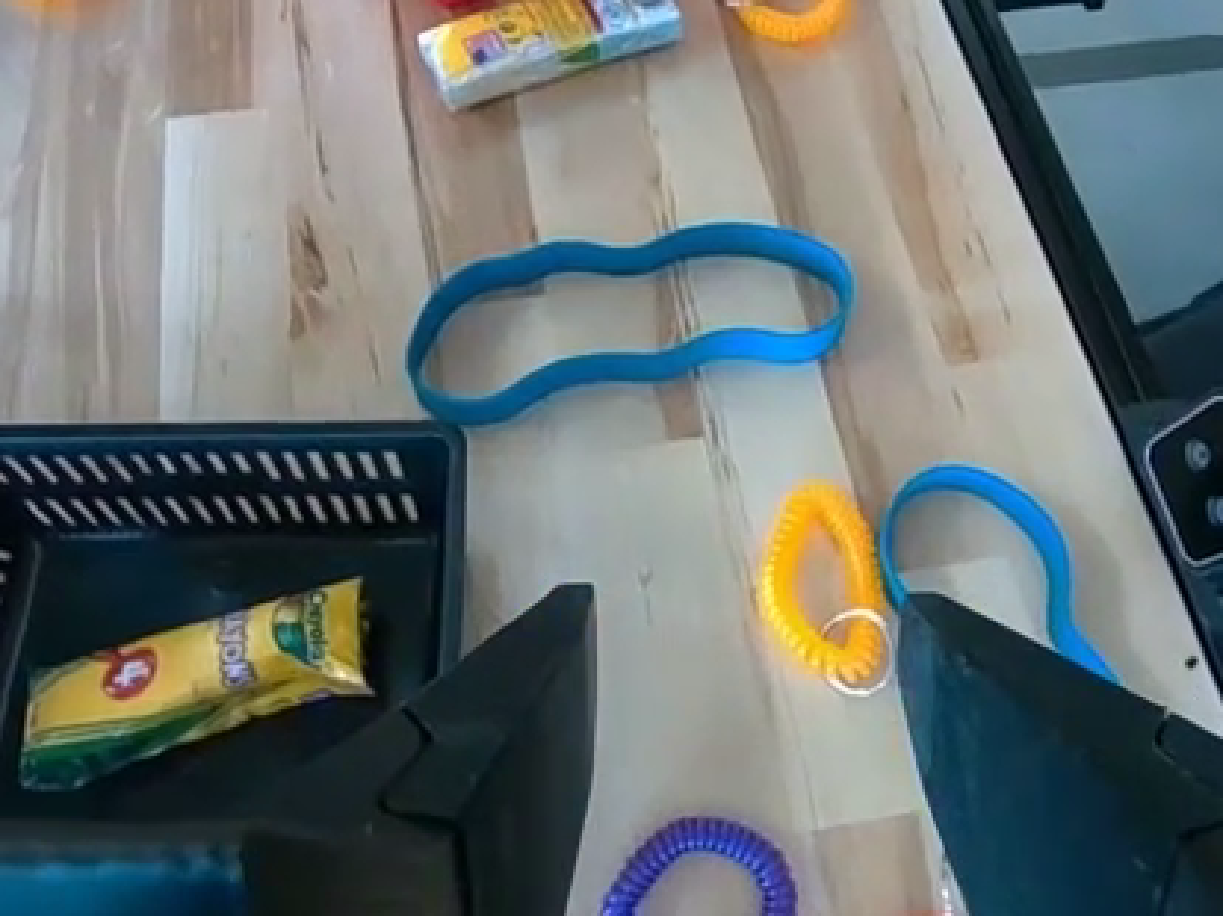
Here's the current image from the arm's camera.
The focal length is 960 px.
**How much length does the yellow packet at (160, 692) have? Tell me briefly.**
Around 4 in long.

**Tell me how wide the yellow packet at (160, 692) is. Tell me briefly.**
About 1 in.

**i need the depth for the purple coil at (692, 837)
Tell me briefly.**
The purple coil at (692, 837) sits about 10 in away.

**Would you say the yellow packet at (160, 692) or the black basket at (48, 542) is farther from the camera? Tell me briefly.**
The black basket is the farther one.

